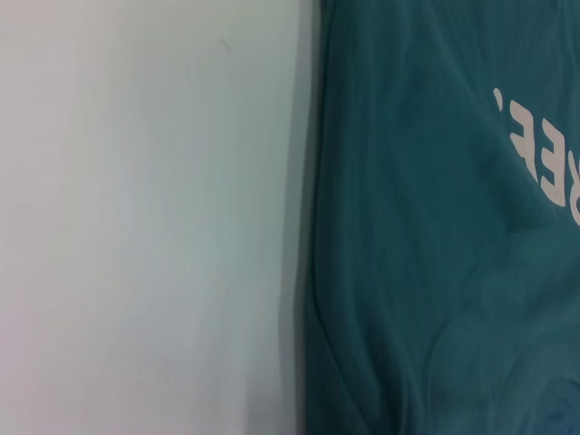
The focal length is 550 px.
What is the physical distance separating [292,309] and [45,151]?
10.2 cm

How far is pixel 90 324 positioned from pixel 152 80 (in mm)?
79

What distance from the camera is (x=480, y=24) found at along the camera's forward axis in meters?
0.32

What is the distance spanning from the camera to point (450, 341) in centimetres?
26.5

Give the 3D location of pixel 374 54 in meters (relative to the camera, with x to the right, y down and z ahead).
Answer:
(0.039, -0.072, 0.241)

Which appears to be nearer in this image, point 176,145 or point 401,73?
point 176,145

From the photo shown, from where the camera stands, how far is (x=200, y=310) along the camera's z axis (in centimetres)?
18.2

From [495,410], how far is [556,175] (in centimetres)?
16.6

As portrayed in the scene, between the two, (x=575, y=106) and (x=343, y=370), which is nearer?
(x=343, y=370)

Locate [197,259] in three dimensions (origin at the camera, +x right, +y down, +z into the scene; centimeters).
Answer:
(-2.9, 1.3, 18.3)

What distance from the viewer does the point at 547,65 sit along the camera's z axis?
37.2 centimetres

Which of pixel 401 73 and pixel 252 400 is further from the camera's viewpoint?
pixel 401 73

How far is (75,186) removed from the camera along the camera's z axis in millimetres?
159

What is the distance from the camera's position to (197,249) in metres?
0.18

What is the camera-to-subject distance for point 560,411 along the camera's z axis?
0.33 meters

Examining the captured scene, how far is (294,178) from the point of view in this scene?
0.21 meters

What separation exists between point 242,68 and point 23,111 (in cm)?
8.1
